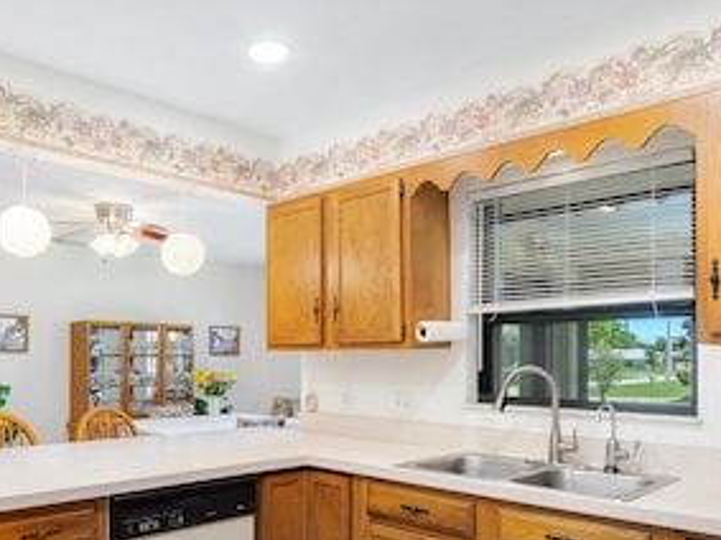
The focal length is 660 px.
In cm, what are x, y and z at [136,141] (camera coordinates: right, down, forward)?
(-107, -59, 308)

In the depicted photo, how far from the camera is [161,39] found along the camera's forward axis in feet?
8.49

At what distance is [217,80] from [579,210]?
1636 millimetres

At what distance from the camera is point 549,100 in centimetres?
280

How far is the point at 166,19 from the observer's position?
96.2 inches

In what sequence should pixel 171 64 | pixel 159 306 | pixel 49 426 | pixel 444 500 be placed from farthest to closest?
pixel 159 306, pixel 49 426, pixel 171 64, pixel 444 500

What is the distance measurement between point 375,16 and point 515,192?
3.27 ft

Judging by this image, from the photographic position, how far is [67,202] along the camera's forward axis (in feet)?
15.5

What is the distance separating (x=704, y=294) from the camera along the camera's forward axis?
2245 millimetres

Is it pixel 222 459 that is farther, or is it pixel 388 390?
pixel 388 390

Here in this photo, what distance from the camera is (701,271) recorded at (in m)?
2.26

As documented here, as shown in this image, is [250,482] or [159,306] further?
[159,306]

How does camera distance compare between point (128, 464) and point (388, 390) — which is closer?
point (128, 464)

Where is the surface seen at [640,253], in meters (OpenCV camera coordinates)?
(1.05, -0.04, 2.72)

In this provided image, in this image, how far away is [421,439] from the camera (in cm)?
309

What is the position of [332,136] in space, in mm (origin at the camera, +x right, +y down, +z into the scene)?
(-175, -671, 3558)

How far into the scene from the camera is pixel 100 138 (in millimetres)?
2944

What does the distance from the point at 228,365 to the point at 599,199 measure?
6089mm

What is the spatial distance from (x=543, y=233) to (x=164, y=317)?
17.9ft

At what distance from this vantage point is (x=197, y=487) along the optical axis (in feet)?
7.38

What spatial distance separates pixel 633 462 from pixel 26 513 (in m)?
2.11

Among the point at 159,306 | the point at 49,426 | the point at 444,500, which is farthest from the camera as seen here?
the point at 159,306

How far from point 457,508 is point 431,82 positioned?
184cm
